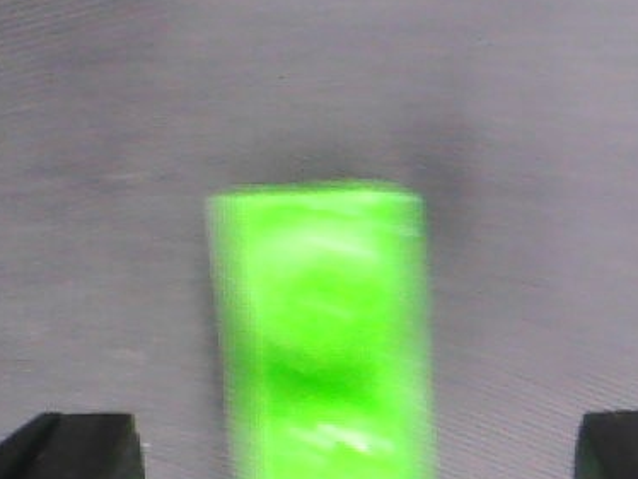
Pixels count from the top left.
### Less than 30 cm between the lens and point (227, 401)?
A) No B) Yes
B) Yes

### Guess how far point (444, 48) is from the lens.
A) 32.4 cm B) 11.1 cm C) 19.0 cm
C) 19.0 cm

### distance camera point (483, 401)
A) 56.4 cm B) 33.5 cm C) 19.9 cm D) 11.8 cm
C) 19.9 cm

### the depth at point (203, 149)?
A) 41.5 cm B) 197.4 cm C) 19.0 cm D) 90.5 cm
C) 19.0 cm

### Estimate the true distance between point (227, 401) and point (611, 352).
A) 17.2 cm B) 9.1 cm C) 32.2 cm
B) 9.1 cm

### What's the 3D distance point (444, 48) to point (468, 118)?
1.7 cm

